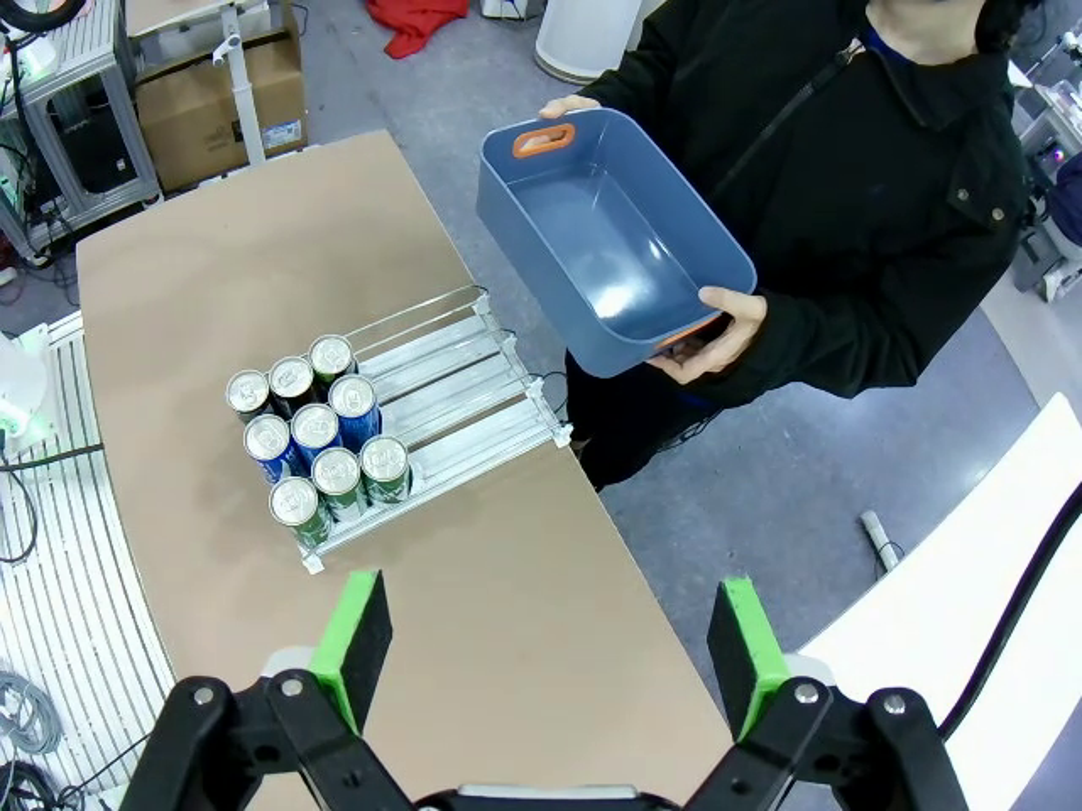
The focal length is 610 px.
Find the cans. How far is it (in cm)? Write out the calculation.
Position in the image: (313, 443)
Opposite edges: (296, 448), (335, 415)
Span in pixels = √((335 − 296)² + (448 − 415)²) = 51 px
Physical span ≈ 5.5 cm
Distance from the camera = focal length × physical span / span in pixels = 610 × 5.5 / 51 = 65.8 cm
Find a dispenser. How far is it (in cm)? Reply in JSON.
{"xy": [453, 381], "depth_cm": 81.9}
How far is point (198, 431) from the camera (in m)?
0.73
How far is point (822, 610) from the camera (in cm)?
175.7
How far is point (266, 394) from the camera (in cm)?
63.9
